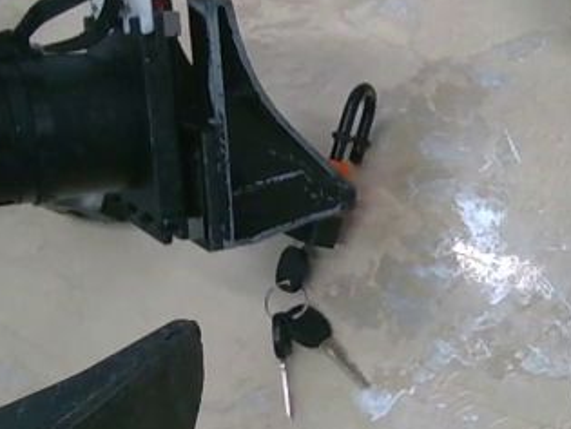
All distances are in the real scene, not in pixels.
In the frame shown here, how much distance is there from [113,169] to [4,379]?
25.0 centimetres

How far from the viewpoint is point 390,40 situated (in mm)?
388

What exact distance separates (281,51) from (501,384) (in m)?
0.232

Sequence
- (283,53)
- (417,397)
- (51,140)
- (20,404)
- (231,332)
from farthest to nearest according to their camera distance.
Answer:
(283,53)
(231,332)
(417,397)
(51,140)
(20,404)

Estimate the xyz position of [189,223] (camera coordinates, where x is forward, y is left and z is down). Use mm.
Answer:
(291, 37, 4)

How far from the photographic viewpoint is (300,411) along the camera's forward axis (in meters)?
0.356

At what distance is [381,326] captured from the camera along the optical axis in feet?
1.131

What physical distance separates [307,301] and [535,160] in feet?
0.445

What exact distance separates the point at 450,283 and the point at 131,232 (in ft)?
0.688

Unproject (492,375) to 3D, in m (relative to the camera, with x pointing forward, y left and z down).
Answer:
(0.309, -0.093, 0.073)

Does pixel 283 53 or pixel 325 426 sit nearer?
pixel 325 426

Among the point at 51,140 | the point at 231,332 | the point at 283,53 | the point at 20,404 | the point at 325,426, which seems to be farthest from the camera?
the point at 283,53

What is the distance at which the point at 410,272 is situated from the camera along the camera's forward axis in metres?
0.344

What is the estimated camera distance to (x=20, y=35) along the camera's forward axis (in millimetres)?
282

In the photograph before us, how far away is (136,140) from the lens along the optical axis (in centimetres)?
28.7

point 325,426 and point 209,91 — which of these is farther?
point 325,426

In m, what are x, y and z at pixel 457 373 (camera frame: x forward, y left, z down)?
(0.318, -0.079, 0.073)

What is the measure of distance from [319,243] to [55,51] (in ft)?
0.469

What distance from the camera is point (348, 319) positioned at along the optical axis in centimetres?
35.5

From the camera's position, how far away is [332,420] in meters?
0.345

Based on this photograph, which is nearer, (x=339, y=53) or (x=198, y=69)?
(x=198, y=69)

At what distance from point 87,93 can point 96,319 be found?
0.671ft

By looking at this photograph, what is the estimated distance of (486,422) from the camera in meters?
0.304
